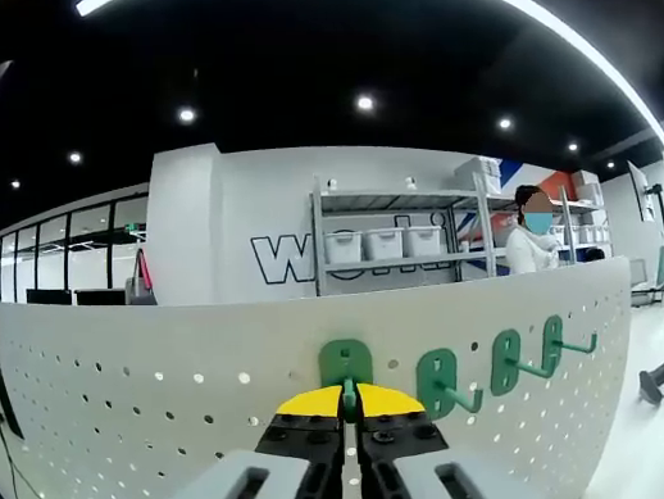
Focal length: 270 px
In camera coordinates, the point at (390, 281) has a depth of 258.3 cm.
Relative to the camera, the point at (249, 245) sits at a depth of 251.6 cm.
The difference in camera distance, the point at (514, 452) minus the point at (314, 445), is 6.2 cm.
